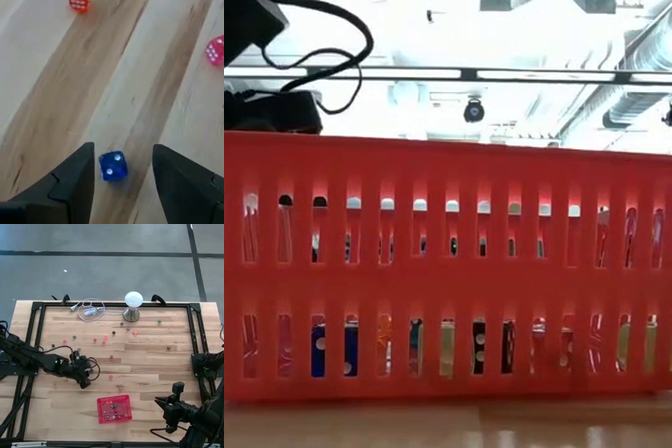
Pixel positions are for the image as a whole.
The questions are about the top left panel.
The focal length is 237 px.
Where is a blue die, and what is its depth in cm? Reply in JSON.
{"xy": [112, 165], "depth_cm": 12.5}
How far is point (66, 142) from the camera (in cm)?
14.3
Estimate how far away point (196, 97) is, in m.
0.153
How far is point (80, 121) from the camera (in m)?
0.147
